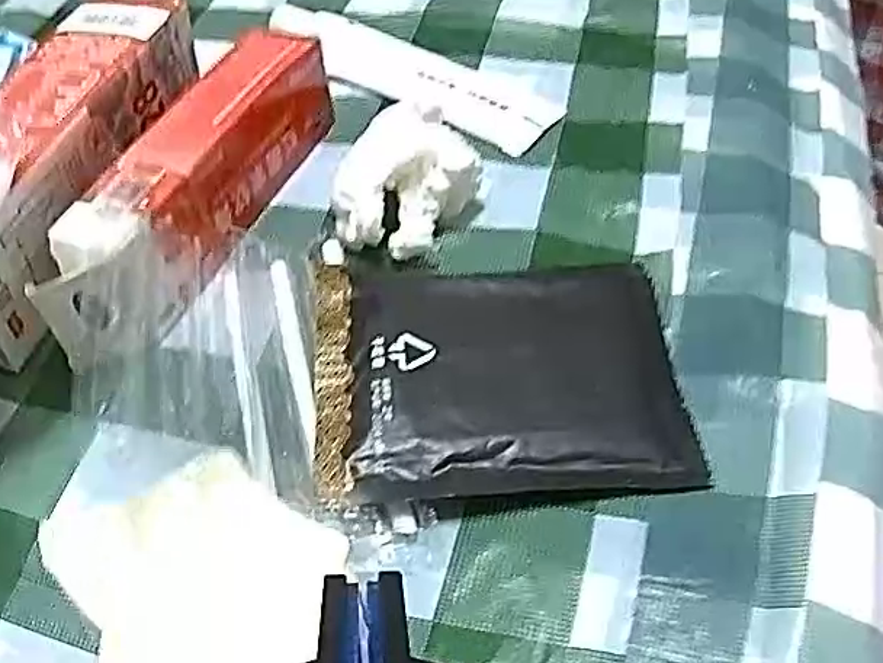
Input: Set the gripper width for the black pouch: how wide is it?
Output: 84mm.
